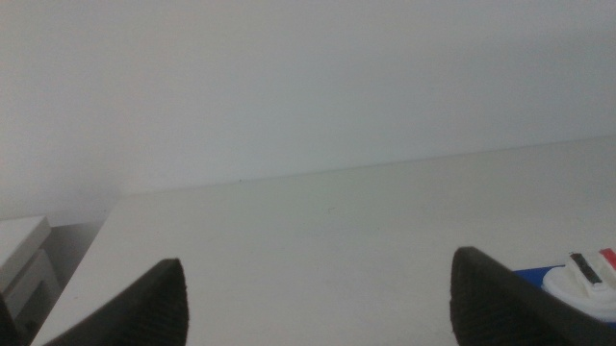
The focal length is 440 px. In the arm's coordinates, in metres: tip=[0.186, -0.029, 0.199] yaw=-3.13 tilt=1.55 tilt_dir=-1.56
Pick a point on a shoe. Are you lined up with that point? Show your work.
Shoe: at (588, 282)
Spot straight below the gripper: below the image
Gap right in the image ≈ 0.220 m
Gap up in the image ≈ 0.205 m
Image right, in the arm's axes = (cos(yaw), sin(yaw)) = (cos(-3.13), sin(-3.13)) = (-1.000, -0.012)
Image up, in the arm's axes = (-sin(yaw), cos(yaw)) = (0.012, -1.000)
Move = gap right * image right + gap up * image up = 0.220 * (-1.000, -0.012) + 0.205 * (0.012, -1.000) = (-0.218, -0.208) m
Target = tip + move = (0.186, -0.029) + (-0.218, -0.208) = (-0.032, -0.237) m
Distance to move = sqrt((-0.218)^2 + (-0.208)^2) = 0.301 m
Lined up (within 0.02 m)? 0.301 >= 0.02, so no
